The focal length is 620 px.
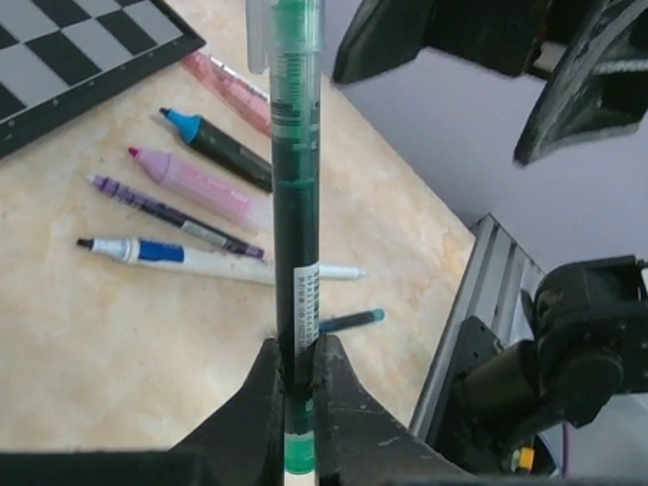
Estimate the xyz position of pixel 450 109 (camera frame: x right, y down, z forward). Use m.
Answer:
(0.139, -0.146, 0.698)

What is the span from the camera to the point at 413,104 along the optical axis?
706mm

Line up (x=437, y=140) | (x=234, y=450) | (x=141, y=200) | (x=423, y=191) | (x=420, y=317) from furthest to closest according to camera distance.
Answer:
1. (x=437, y=140)
2. (x=423, y=191)
3. (x=420, y=317)
4. (x=141, y=200)
5. (x=234, y=450)

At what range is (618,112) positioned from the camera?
220 mm

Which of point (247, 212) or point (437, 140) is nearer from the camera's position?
point (247, 212)

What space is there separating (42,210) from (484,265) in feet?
1.486

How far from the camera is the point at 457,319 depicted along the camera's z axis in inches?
21.24

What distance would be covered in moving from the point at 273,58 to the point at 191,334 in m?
0.246

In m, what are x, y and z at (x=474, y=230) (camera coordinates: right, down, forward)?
(0.172, -0.013, 0.717)

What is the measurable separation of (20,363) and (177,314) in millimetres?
92

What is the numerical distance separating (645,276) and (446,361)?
16.2 centimetres

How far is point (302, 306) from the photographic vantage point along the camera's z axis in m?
0.134

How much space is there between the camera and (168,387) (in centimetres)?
30.8

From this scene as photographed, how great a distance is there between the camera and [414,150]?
28.67 inches

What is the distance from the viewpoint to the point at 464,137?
70.6 cm

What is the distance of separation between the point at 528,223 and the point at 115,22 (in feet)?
1.638

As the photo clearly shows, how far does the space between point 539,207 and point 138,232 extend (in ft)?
1.646

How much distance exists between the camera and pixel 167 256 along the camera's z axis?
34.0 cm

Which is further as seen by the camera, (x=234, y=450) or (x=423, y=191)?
(x=423, y=191)

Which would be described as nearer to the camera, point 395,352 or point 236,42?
point 395,352

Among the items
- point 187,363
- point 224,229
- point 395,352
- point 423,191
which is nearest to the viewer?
point 187,363

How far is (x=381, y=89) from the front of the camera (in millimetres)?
709

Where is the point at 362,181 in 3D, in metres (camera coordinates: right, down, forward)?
(0.035, -0.055, 0.575)
